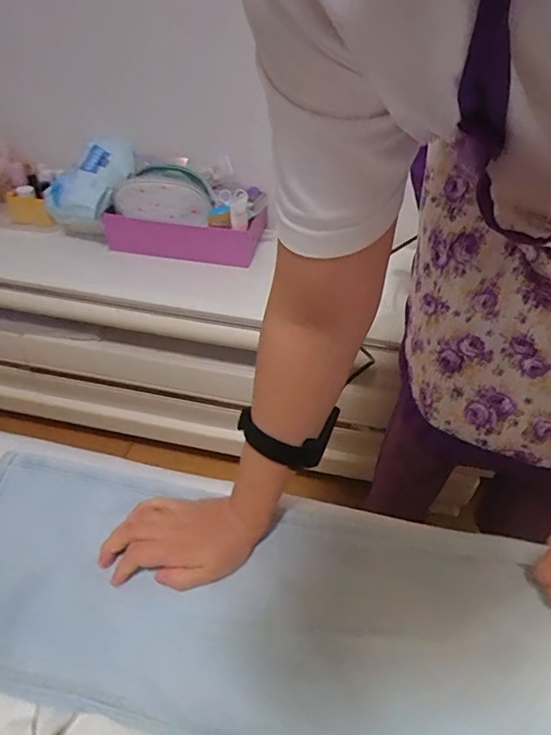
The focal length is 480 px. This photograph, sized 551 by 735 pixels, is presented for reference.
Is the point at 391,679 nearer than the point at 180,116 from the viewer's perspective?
Yes

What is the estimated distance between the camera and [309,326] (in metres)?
0.370

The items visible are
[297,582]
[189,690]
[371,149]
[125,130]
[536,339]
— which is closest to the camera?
[371,149]

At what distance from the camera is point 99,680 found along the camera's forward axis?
392 mm

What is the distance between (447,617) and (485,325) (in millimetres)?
302

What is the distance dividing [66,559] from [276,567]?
0.663 feet

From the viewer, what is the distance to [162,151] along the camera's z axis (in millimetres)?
1129

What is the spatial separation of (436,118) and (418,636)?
400 millimetres

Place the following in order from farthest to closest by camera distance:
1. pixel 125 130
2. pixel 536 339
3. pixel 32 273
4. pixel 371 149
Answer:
pixel 125 130, pixel 32 273, pixel 536 339, pixel 371 149

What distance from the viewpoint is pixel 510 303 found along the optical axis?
513mm

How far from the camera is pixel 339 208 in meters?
0.288

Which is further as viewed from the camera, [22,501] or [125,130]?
[125,130]

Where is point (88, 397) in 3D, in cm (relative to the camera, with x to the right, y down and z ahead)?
(-40.0, 6.4, 103.3)

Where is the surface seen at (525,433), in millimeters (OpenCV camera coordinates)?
(288, 77, 558)

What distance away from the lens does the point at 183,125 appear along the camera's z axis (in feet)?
3.899

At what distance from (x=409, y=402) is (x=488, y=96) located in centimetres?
47.6

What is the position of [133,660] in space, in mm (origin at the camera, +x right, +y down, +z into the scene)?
(-119, 246, 405)

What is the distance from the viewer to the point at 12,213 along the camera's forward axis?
0.941 metres

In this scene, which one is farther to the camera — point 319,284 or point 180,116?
point 180,116

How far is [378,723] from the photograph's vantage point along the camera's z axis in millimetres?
378

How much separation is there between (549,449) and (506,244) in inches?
9.64

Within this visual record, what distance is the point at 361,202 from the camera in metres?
0.288

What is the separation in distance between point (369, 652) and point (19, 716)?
0.918ft
